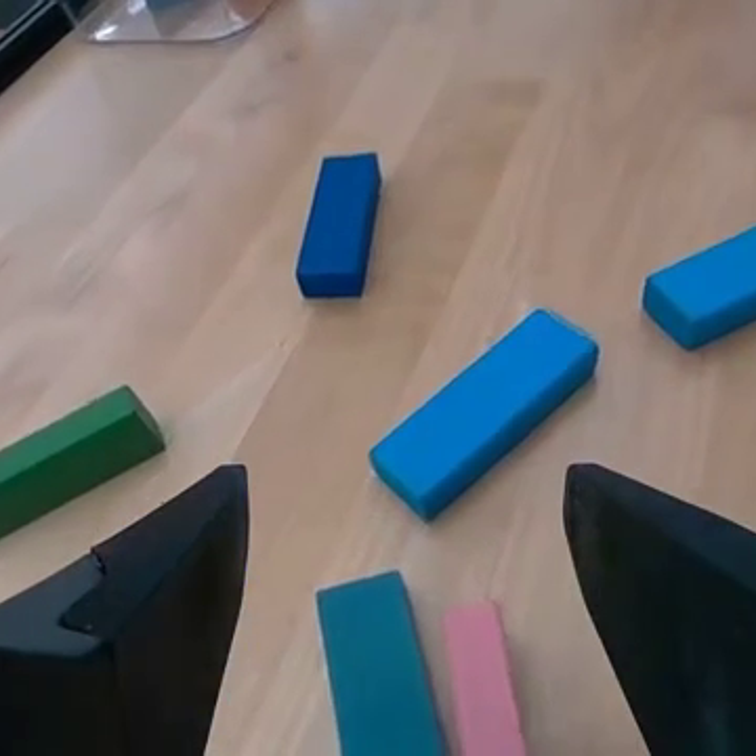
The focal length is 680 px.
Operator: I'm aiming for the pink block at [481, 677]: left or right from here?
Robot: right
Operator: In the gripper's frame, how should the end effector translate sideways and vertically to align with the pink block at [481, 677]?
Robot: right 22 mm / down 59 mm
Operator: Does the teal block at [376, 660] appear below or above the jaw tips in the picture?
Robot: below
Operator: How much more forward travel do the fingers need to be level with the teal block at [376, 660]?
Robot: 39 mm
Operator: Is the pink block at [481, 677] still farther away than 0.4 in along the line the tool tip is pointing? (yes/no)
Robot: yes
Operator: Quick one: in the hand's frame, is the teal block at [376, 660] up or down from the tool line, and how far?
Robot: down 67 mm
